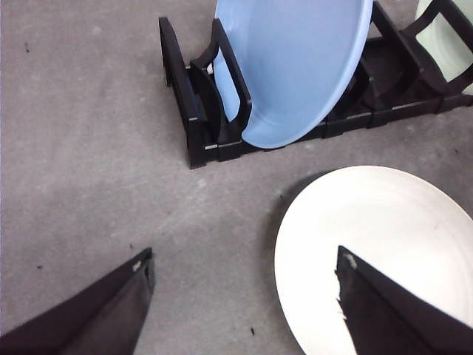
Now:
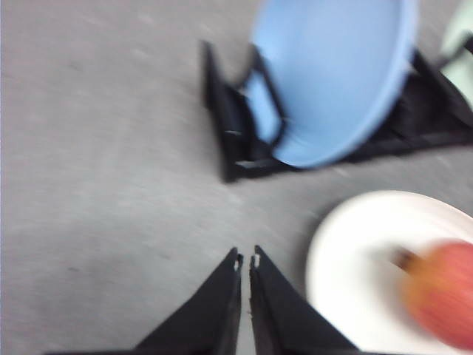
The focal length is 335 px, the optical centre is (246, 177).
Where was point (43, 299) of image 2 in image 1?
[13, 297]
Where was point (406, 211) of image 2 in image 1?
[374, 186]
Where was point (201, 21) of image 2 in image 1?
out of view
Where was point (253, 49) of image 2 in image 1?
[214, 24]
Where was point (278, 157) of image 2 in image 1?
[246, 139]
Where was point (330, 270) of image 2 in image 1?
[299, 250]
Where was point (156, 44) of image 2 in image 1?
[114, 18]
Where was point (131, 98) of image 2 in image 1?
[89, 81]
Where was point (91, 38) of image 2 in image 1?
[43, 16]
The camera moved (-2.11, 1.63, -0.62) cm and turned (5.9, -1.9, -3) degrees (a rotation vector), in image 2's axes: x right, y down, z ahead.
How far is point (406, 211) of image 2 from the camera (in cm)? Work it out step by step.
Same point in image 1: (374, 186)
Lens distortion: small
Corrected for the turn = (374, 186) rotated by (-5.9, 1.9, 3) degrees = (387, 228)
Disparity in x = 387 - 406 = -19 px
Pixels from centre = 387 - 246 = 141 px
Depth = (focal length * move right - pixels from centre * move ahead) / disparity = (335 * (-2.11) - 141 * (-0.62)) / (-19) = (-706.85 - (-87.42)) / (-19) = -619.43 / (-19) = 32.6 cm
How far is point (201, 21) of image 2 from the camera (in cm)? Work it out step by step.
Same point in image 1: out of view, so can't triangulate
Depth ~ 48.9 cm
